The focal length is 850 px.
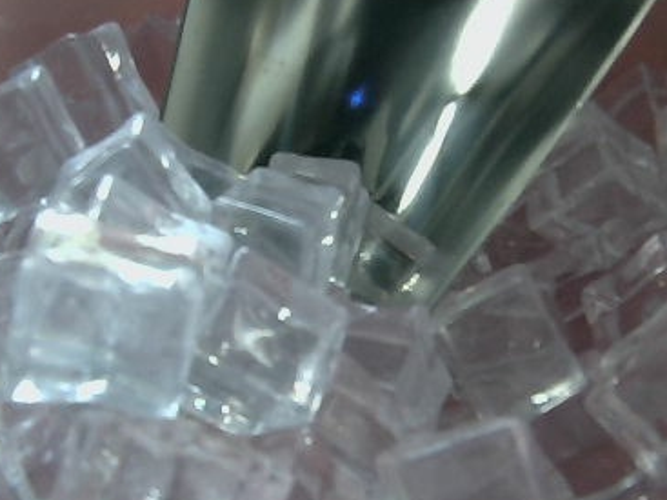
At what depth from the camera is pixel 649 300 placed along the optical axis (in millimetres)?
169

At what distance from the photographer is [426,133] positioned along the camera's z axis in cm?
16.9

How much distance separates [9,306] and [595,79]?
118 mm

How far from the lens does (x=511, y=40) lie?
0.17m

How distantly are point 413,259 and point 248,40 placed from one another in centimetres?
5.5

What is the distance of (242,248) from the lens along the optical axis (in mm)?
149

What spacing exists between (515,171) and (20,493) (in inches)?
4.26

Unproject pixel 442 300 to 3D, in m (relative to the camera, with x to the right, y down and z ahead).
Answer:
(0.021, 0.010, 0.162)

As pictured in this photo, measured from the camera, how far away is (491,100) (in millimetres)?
168

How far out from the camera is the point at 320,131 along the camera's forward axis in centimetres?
17.2

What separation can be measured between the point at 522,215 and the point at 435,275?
0.03m

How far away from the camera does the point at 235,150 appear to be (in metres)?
0.17

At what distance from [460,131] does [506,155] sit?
1.0 cm

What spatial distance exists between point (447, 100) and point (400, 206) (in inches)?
0.88

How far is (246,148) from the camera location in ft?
0.57

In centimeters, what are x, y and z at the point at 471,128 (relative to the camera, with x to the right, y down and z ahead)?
(2.7, -2.4, 16.9)

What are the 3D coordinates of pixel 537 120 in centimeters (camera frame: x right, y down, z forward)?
(3.9, -2.5, 16.8)

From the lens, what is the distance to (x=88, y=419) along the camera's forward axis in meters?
0.14
